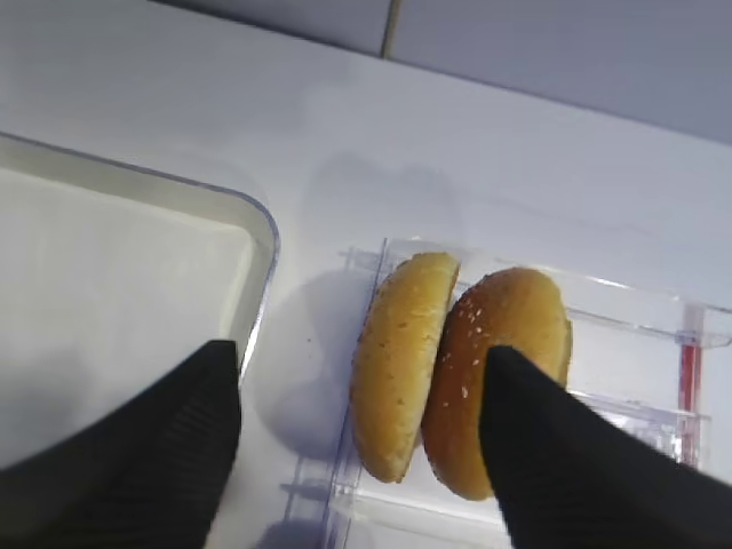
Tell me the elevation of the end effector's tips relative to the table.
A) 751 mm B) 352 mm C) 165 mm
C

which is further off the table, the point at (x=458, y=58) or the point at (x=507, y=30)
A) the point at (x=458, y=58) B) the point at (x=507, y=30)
B

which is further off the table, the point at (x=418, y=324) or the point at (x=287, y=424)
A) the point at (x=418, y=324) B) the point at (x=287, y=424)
A

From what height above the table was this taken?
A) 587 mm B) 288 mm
B

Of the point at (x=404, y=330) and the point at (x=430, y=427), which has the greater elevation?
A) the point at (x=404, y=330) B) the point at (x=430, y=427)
A

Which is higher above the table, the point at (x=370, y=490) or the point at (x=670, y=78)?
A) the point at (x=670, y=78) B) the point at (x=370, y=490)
A

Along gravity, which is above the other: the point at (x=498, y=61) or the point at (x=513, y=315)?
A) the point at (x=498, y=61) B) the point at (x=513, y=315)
B

